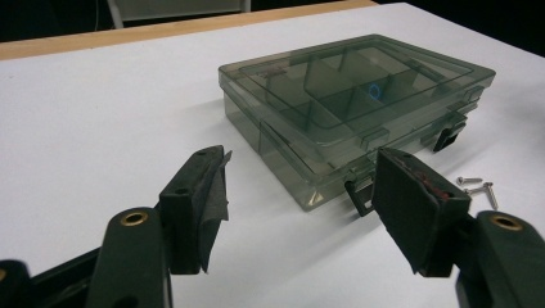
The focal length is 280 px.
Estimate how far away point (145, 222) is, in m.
0.065
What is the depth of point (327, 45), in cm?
29.0
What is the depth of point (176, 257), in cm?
7.4
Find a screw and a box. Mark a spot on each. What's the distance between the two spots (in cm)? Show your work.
Screw: pixel (477, 180), depth ≈ 23.1 cm
Box: pixel (336, 99), depth ≈ 24.0 cm
Offset in the image plane ≈ 13.6 cm
Depth offset = 24.0 - 23.1 = 0.9 cm
Distance = √(offset in the image plane² + depth offset²) = √(13.6² + 0.9²) = 13.6 cm
